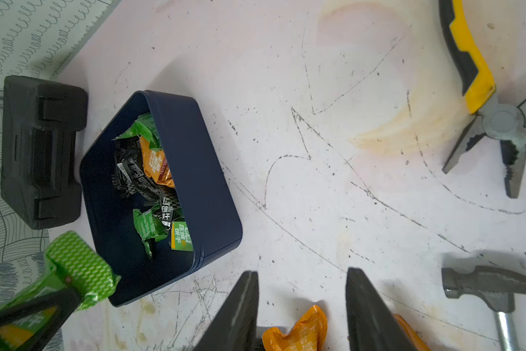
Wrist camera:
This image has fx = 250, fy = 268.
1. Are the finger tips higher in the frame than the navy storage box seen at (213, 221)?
no
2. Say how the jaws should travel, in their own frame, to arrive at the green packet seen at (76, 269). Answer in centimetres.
19.6 cm to the left / 10.0 cm down / 8.3 cm forward
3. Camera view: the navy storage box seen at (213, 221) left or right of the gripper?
left
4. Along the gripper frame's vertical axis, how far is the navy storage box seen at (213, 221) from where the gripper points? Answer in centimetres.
8.5 cm down
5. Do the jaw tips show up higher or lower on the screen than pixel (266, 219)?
lower
